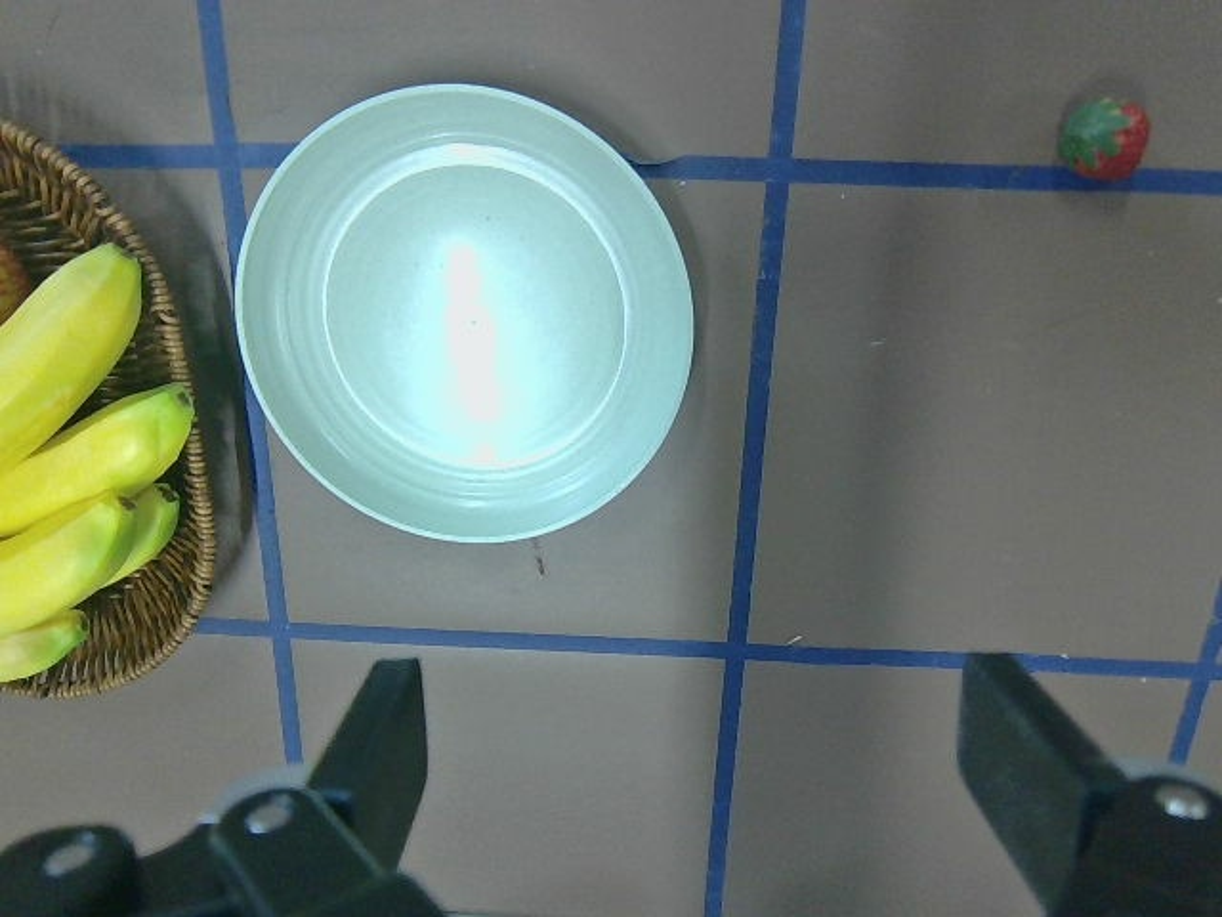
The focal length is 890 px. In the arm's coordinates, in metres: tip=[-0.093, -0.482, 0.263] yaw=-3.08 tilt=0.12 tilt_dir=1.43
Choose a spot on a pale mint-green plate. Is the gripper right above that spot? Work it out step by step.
Pale mint-green plate: at (464, 295)
Going straight down, the gripper lands at: (678, 366)
Gap right in the image ≈ -0.093 m
Gap up in the image ≈ 0.031 m
Image right, in the arm's axes = (cos(yaw), sin(yaw)) = (cos(-3.08), sin(-3.08)) = (-0.998, -0.062)
Image up, in the arm's axes = (-sin(yaw), cos(yaw)) = (0.062, -0.998)
Move = gap right · image right + gap up · image up = -0.093 · (-0.998, -0.062) + 0.031 · (0.062, -0.998) = (0.095, -0.025) m
New position = tip + move = (-0.093, -0.482) + (0.095, -0.025) = (0.002, -0.507) m
Length of the move = √(0.095² + (-0.025)²) = 0.098 m
Lined up (within 0.02 m)? 0.098 ≥ 0.02, so no
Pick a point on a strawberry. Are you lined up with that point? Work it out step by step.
Strawberry: at (1104, 134)
Going straight down, the gripper lands at: (678, 366)
Gap right in the image ≈ 0.164 m
Gap up in the image ≈ 0.092 m
Image right, in the arm's axes = (cos(yaw), sin(yaw)) = (cos(-3.08), sin(-3.08)) = (-0.998, -0.062)
Image up, in the arm's axes = (-sin(yaw), cos(yaw)) = (0.062, -0.998)
Move = gap right · image right + gap up · image up = 0.164 · (-0.998, -0.062) + 0.092 · (0.062, -0.998) = (-0.158, -0.102) m
New position = tip + move = (-0.093, -0.482) + (-0.158, -0.102) = (-0.251, -0.584) m
Length of the move = √((-0.158)² + (-0.102)²) = 0.188 m
Lined up (within 0.02 m)? 0.188 ≥ 0.02, so no
